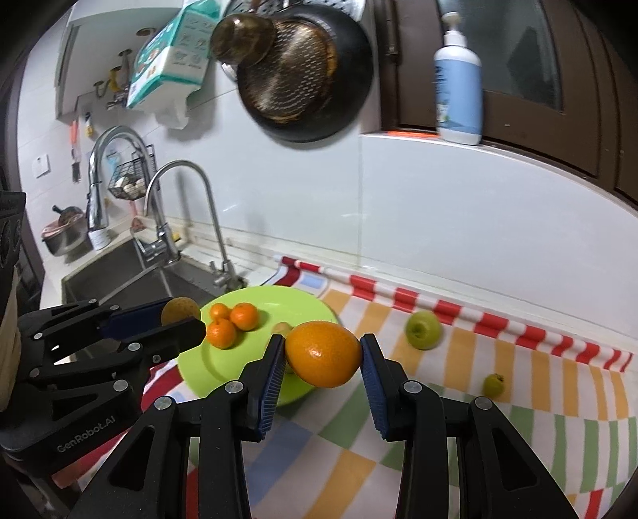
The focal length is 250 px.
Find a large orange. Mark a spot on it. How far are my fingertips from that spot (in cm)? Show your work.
Where the fingertips would meet: pixel (324, 342), depth ~ 12.9 cm
Large orange: pixel (323, 353), depth ~ 10.2 cm
Forward = object depth - fingertip depth = 10.2 - 12.9 = -2.7 cm
Right of the fingertips ~ -0.1 cm
Down from the fingertips ~ -0.3 cm
Distance = sqrt(forward**2 + right**2 + down**2) = sqrt((-2.7)**2 + (-0.1)**2 + (-0.3)**2) = 2.7 cm
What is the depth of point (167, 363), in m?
0.28
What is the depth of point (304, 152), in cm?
33.7
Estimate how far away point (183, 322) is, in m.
0.12
